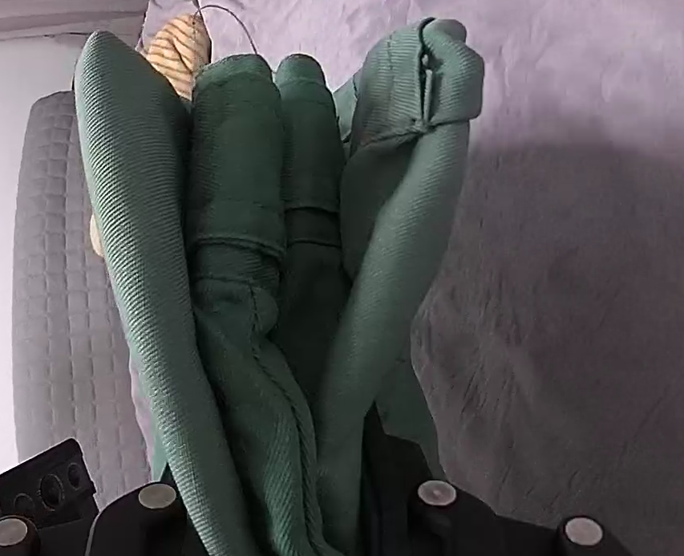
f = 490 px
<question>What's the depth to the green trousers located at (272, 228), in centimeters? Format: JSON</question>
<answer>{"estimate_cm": 8.7}</answer>
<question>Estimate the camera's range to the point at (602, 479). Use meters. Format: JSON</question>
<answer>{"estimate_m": 0.171}</answer>
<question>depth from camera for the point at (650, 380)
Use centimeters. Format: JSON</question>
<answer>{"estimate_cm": 15.5}</answer>
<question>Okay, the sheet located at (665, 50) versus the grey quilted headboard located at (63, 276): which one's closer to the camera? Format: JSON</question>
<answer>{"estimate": "sheet"}</answer>
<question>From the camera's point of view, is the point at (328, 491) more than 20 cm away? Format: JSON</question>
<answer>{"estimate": false}</answer>
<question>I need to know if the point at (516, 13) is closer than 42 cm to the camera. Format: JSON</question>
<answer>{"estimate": true}</answer>
